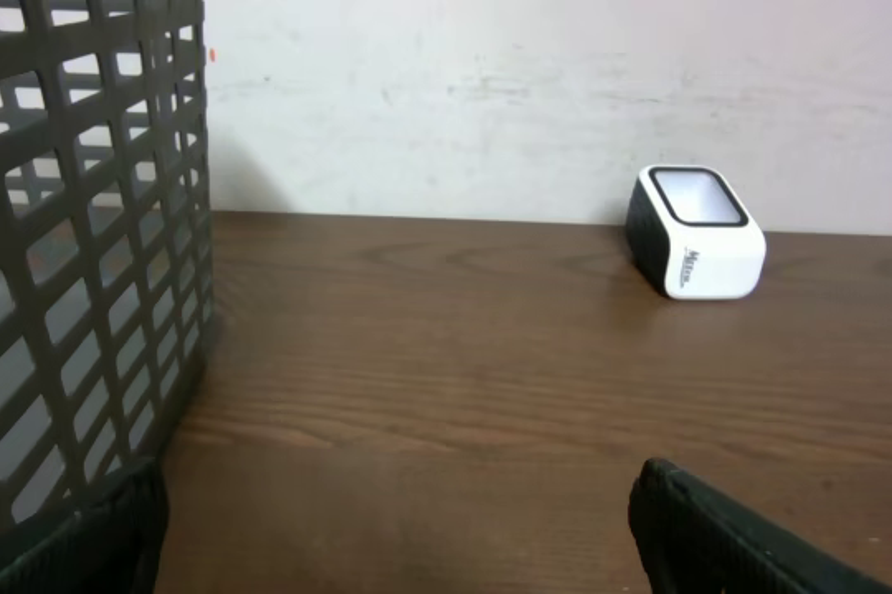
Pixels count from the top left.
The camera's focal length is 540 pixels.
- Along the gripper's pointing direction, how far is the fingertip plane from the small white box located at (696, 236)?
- 35.5 centimetres
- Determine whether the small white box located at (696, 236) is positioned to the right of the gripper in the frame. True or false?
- True
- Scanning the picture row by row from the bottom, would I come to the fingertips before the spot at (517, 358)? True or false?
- True
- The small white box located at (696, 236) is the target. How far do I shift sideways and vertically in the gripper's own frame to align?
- Right by 25.2 centimetres and down by 7.8 centimetres
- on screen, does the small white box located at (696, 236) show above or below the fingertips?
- Above
